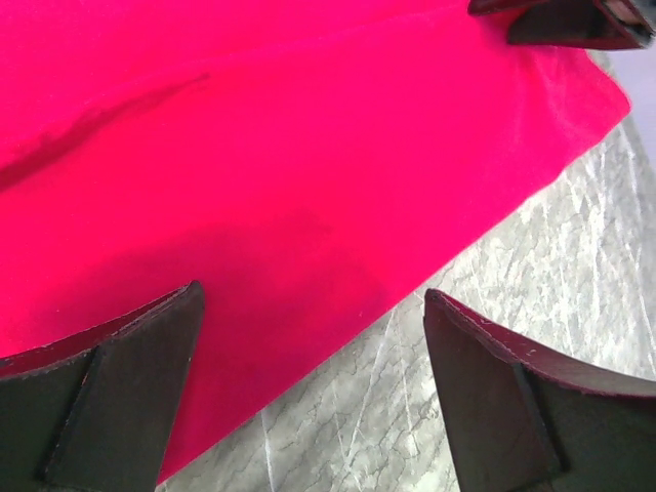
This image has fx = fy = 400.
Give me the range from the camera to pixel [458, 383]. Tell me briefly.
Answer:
The z-distance from the camera to pixel [458, 383] is 109 mm.
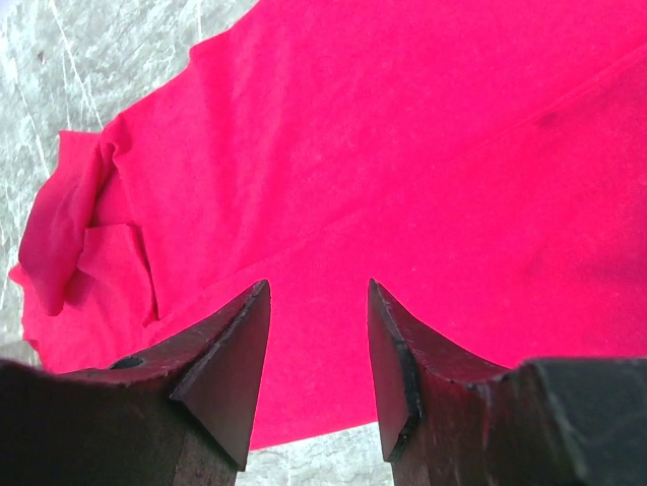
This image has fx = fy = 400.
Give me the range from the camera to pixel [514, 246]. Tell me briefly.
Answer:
The z-distance from the camera to pixel [514, 246] is 224 mm.
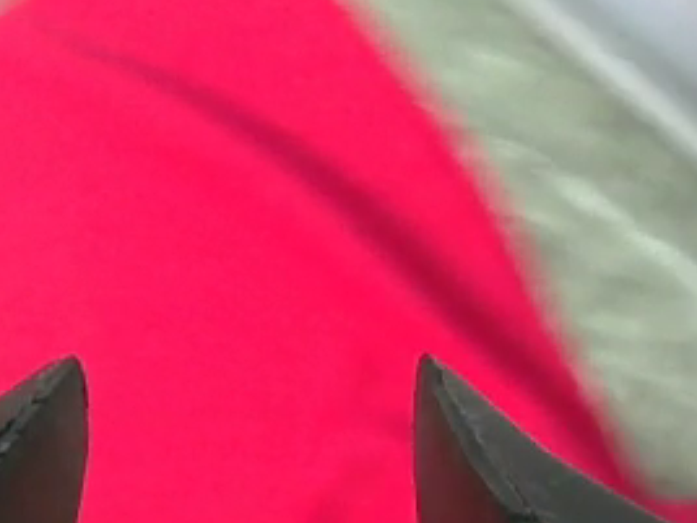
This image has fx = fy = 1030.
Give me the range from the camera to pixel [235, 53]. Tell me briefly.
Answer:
The z-distance from the camera to pixel [235, 53] is 485 mm.
